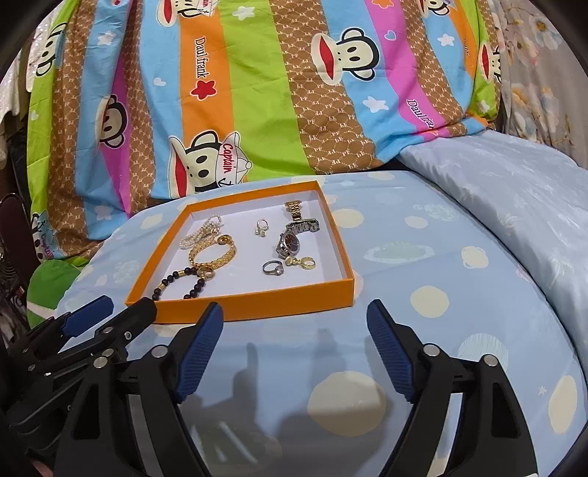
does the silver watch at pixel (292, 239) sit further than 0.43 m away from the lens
no
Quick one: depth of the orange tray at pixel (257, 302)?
about 0.165 m
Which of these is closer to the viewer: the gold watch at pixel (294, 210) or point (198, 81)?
the gold watch at pixel (294, 210)
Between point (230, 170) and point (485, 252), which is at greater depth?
point (230, 170)
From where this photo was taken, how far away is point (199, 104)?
about 0.448 m
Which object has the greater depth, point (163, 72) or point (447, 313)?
point (163, 72)
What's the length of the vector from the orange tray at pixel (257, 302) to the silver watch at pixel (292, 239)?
about 0.096 m
